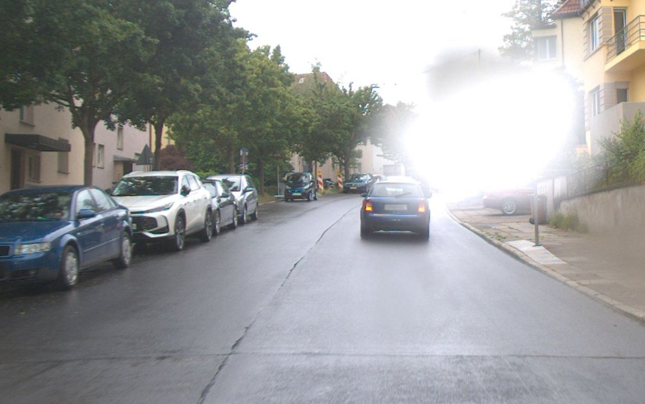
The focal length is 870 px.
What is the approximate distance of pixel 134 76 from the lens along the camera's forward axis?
854 inches

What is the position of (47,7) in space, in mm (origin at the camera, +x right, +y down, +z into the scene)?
(-4704, -3195, 15344)

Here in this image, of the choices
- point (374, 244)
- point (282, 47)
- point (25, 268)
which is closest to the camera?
point (25, 268)

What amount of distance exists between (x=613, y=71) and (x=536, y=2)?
4471cm

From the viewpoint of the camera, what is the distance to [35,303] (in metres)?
11.7

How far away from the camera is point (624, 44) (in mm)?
35314

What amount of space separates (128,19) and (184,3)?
1594mm

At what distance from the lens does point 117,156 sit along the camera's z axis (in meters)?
50.7

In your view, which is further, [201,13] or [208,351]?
[201,13]

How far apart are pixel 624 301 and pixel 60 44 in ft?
34.3

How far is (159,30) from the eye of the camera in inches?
865

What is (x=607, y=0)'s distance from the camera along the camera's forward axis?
35114 mm

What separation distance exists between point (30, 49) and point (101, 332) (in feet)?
29.4

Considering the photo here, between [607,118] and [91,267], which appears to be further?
[607,118]

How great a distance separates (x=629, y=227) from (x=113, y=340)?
12567mm

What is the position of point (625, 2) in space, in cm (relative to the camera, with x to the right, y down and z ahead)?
(1254, -785, 3509)

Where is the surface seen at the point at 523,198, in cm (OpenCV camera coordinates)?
(754, -12, 3234)

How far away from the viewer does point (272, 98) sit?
41934 millimetres

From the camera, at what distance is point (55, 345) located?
8269 mm

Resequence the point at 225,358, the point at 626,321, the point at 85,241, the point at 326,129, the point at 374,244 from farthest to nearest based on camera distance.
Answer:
1. the point at 326,129
2. the point at 374,244
3. the point at 85,241
4. the point at 626,321
5. the point at 225,358

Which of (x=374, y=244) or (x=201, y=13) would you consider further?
(x=201, y=13)

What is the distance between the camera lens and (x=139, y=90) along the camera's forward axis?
25.4 metres

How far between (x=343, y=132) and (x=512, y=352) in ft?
187
